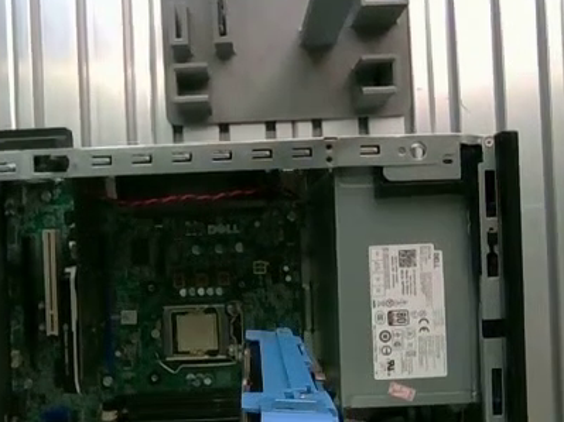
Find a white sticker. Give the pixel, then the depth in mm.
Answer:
(400, 311), 325 mm

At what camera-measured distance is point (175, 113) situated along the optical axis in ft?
1.54

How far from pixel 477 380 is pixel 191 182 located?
199mm

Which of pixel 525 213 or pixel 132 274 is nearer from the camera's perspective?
pixel 132 274

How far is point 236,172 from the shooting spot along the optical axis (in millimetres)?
321

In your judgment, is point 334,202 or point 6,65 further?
point 6,65

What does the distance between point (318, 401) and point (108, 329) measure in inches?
12.94

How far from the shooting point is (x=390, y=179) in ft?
1.04

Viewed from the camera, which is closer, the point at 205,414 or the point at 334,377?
the point at 334,377

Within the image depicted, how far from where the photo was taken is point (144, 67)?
47.7 centimetres

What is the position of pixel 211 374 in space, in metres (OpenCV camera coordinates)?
(-0.058, 0.135, 0.453)

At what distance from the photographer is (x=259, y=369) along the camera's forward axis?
0.21m

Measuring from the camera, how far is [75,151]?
0.30 m

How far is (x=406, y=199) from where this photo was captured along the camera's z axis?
0.33 metres

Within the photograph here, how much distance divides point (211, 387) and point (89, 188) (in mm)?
188

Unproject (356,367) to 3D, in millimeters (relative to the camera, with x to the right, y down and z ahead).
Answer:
(43, 91, 321)

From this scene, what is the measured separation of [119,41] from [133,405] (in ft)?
1.00

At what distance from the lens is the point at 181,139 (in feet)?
1.56
